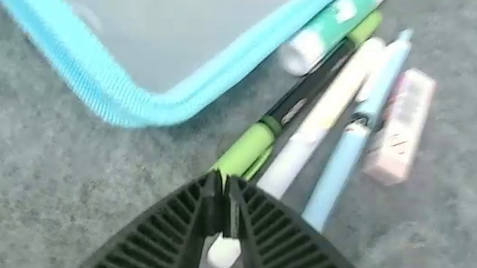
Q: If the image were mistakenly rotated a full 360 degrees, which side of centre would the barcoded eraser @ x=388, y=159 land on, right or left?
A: Right.
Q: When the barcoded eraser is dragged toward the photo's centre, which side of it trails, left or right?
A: Right.
